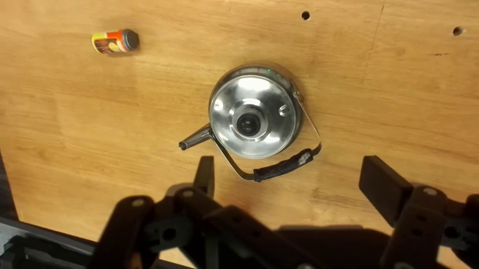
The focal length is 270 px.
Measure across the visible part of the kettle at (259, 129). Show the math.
Physical size ~ 13.4 cm
Endpoints: (234, 170), (293, 76)
Apparent size = sqrt((293 - 234)**2 + (170 - 76)**2) = 111 px
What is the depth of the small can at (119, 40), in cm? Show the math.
Physical size ~ 6.0 cm
Endpoints: (92, 44), (138, 38)
Apparent size = sqrt((138 - 92)**2 + (44 - 38)**2) = 46 px
Distance = focal length * physical size / apparent size = 270 * 6.0 / 46 = 35.2 cm
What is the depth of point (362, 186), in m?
0.16
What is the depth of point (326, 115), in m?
0.36
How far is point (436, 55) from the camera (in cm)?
30.5
